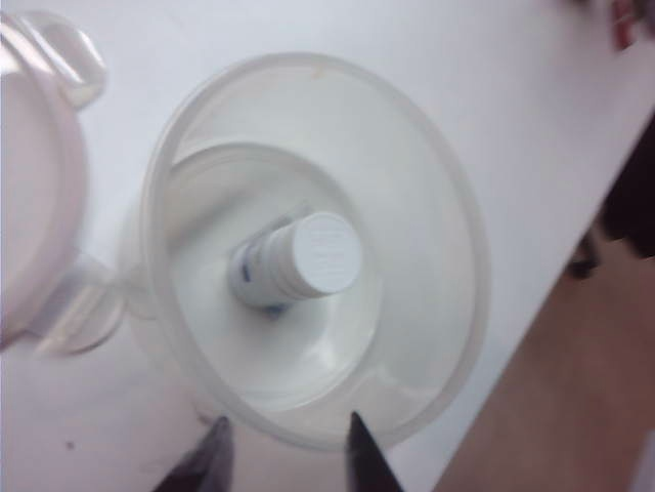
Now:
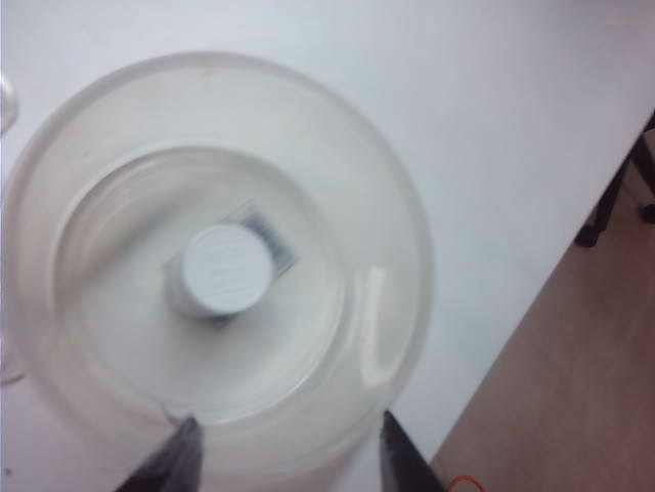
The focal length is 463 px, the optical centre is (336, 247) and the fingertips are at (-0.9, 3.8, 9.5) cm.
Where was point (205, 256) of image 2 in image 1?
[310, 238]
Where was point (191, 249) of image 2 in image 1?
[300, 230]
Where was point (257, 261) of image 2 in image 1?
[352, 250]
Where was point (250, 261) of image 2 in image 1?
[347, 249]
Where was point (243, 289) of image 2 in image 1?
[339, 273]
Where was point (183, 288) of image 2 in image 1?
[289, 266]
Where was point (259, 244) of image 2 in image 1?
[354, 234]
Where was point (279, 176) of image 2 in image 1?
[330, 184]
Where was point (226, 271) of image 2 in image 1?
[326, 255]
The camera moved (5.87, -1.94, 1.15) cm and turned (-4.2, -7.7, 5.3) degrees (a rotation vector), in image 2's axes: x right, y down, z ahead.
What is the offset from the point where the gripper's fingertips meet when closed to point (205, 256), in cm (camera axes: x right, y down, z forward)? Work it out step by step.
Same point in image 1: (310, 238)
Lens distortion: small
With the camera's turn undone = (310, 238) rotated by (4.2, 7.7, -5.3) degrees = (370, 203)
Shift in x = 370 - 205 = 165 px
Pixels from centre = 370 - 336 = 34 px
Depth = (focal length × move right - pixels from centre × move ahead) / shift = (463 × 5.87 - 34 × 1.15) / 165 = (2717.81 - 39.1) / 165 = 2678.71 / 165 = 16.2 cm
Right of the camera = (x - centre x) × depth / focal length = (205 - 336) × 16.2 / 463 = -4.6 cm
Down from the camera = (y - centre y) × depth / focal length = (256 - 247) × 16.2 / 463 = 0.3 cm
From the fingertips = (right, down, depth) - fingertips = (-4.6, 0.3, 16.2) - (-0.9, 3.8, 9.5) = (-3.7, -3.5, 6.7) cm
Would the fingertips close on that exact spot? no
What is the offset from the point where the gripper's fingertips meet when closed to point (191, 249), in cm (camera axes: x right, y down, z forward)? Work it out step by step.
Same point in image 1: (300, 230)
Lens distortion: small
With the camera's turn undone = (300, 230) rotated by (4.2, 7.7, -5.3) degrees = (359, 196)
Shift in x = 359 - 191 = 168 px
Pixels from centre = 359 - 336 = 23 px
Depth = (focal length × move right - pixels from centre × move ahead) / shift = (463 × 5.87 - 23 × 1.15) / 168 = (2717.81 - 26.45) / 168 = 2691.36 / 168 = 16.0 cm
Right of the camera = (x - centre x) × depth / focal length = (191 - 336) × 16.0 / 463 = -5.0 cm
Down from the camera = (y - centre y) × depth / focal length = (249 - 247) × 16.0 / 463 = 0.1 cm
From the fingertips = (right, down, depth) - fingertips = (-5.0, 0.1, 16.0) - (-0.9, 3.8, 9.5) = (-4.1, -3.7, 6.5) cm
Would the fingertips close on that exact spot? no
